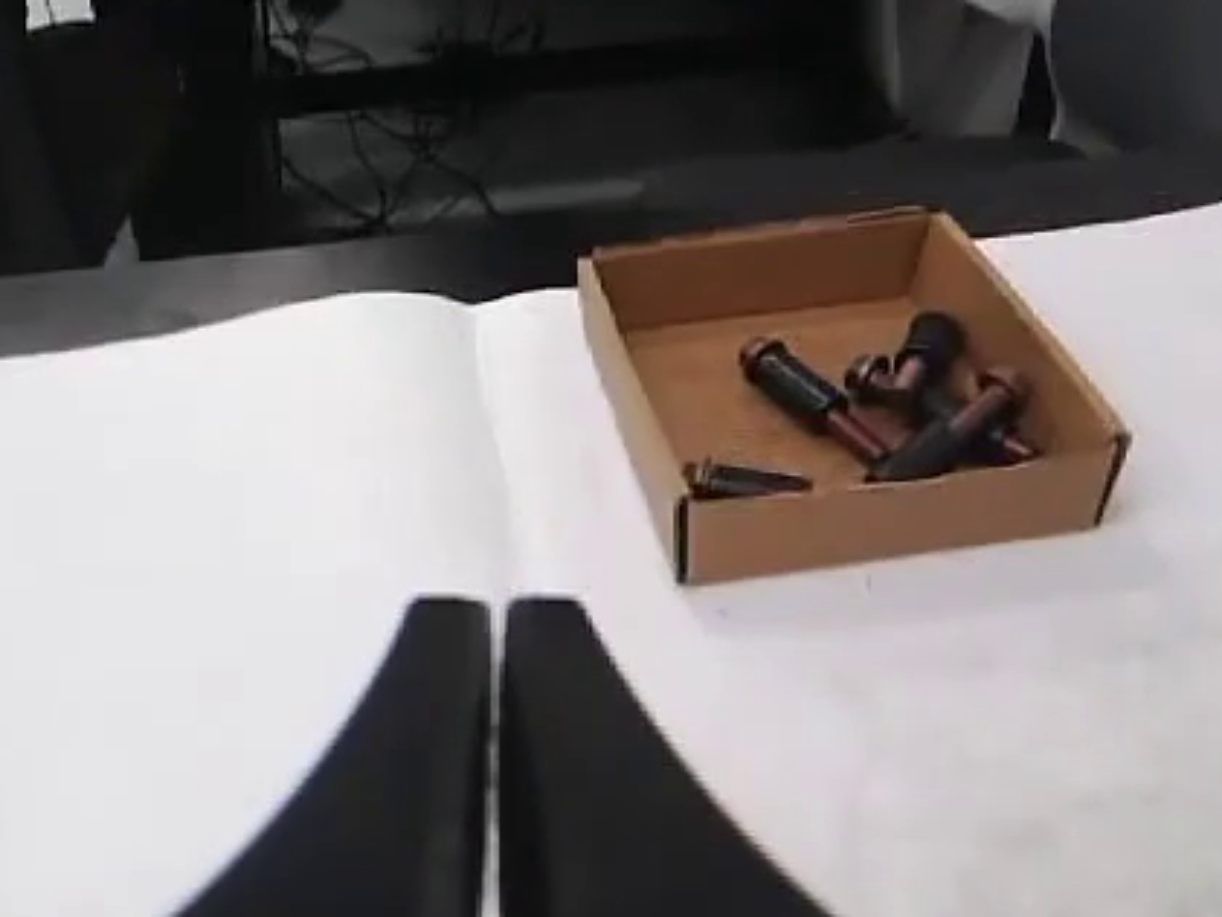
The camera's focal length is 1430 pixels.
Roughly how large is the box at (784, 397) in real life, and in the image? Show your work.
Actual size ≈ 15.6 cm
Edge pixels: (618, 421), (1069, 358)
Size in pixels = √((1069 − 618)² + (421 − 358)²) = 455 px
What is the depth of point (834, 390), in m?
0.528
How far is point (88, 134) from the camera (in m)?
1.520
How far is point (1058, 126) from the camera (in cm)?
134.1
